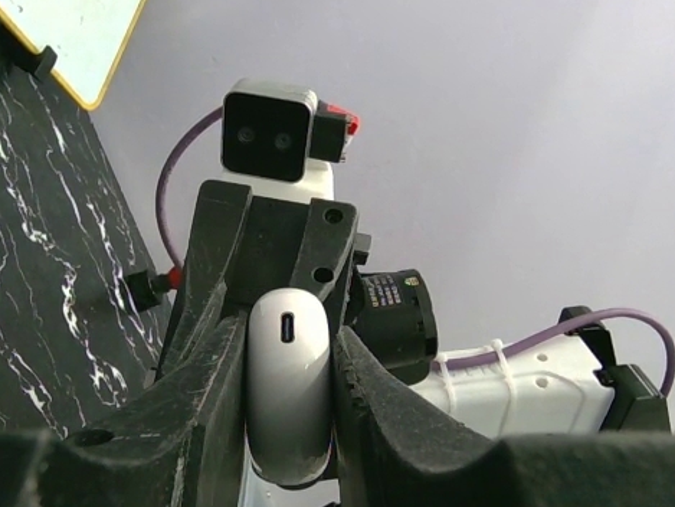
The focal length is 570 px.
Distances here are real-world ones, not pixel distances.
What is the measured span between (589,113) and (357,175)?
292 mm

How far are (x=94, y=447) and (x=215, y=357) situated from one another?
4.5 cm

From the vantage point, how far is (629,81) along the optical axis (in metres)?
0.707

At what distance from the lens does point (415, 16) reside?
67.6 cm

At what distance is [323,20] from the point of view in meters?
0.668

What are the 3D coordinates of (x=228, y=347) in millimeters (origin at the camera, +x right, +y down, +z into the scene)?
(-24, 20, 120)

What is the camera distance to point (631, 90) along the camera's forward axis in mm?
710

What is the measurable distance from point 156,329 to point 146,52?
1.065 ft

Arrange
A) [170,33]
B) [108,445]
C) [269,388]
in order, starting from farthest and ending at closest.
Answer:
[170,33] → [269,388] → [108,445]

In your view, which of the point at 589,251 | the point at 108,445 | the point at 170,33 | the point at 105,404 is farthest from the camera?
the point at 589,251

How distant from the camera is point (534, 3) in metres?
0.679

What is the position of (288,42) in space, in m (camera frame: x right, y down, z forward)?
(-0.059, -0.249, 0.669)

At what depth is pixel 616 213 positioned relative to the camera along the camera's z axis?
747 mm

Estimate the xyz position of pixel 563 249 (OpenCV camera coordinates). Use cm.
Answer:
(29.1, -0.4, 75.3)

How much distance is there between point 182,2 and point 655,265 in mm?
683

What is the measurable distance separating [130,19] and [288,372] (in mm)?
573

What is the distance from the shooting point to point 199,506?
0.254 ft

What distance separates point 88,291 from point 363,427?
44.5cm

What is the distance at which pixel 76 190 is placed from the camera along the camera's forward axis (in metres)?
0.516

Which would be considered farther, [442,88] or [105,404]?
[442,88]

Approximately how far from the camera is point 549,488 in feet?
0.105

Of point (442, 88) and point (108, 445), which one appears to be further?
point (442, 88)
